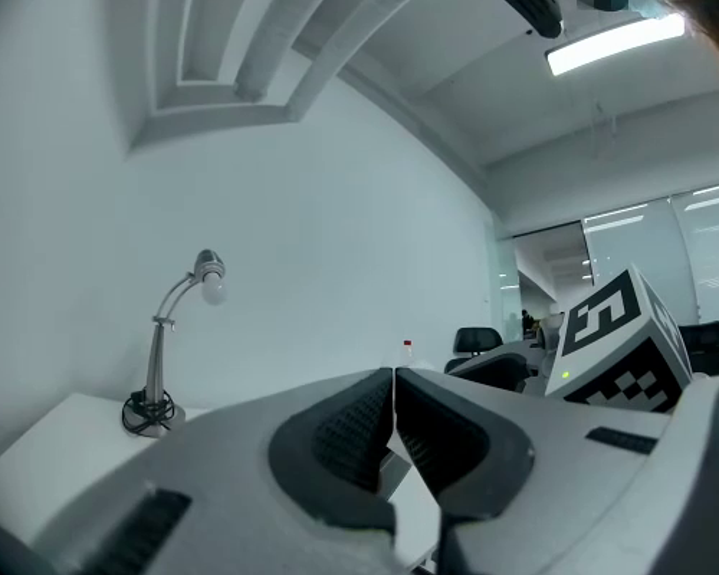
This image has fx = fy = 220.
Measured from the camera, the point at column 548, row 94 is 120.6 cm away.
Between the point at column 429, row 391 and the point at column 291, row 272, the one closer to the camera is the point at column 429, row 391.
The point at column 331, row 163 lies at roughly 88.7 cm from the camera.
